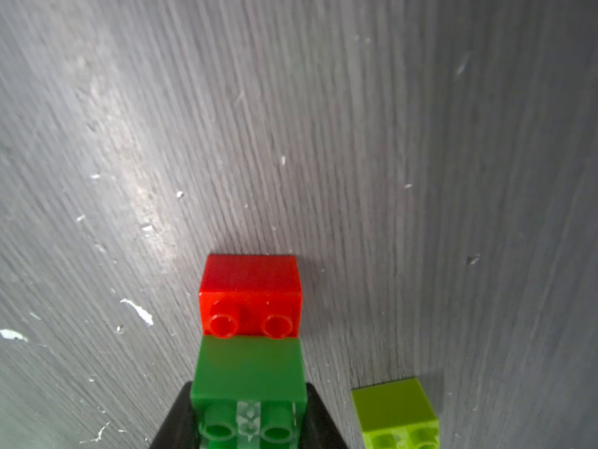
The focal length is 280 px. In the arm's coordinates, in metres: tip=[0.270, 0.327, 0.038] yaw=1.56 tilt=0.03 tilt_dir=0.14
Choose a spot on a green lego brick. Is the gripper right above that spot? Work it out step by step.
Green lego brick: at (249, 388)
Spot straight below the gripper: (259, 396)
Offset right in the picture ≈ -0.003 m
Offset up in the picture ≈ 0.018 m
Picture right, in the arm's axes = (cos(yaw), sin(yaw)) = (cos(1.56), sin(1.56)) = (0.011, 1.000)
Picture up, in the arm's axes = (-sin(yaw), cos(yaw)) = (-1.000, 0.011)
Move = offset right × picture right + offset up × picture up = -0.003 × (0.011, 1.000) + 0.018 × (-1.000, 0.011) = (-0.018, -0.003) m
Target = tip + move = (0.270, 0.327) + (-0.018, -0.003) = (0.252, 0.324) m
Distance to move = √((-0.018)² + (-0.003)²) = 0.018 m
Lined up (within 0.02 m)? 0.018 < 0.02, so yes
